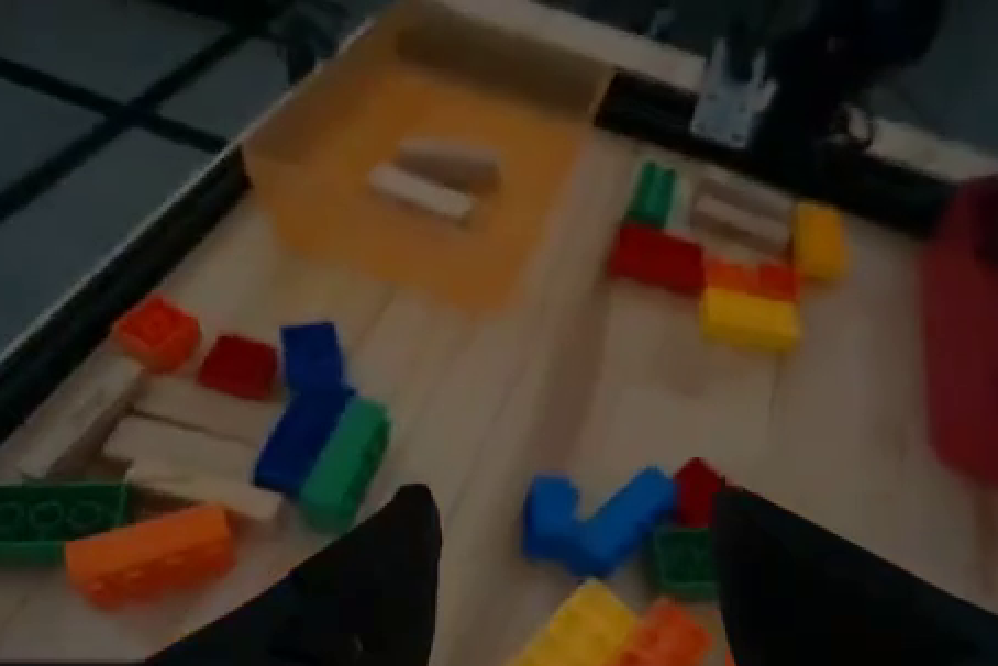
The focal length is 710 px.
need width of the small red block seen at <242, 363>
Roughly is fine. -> 0.04 m
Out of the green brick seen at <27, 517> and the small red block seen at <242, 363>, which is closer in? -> the green brick
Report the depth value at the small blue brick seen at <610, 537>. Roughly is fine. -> 0.35 m
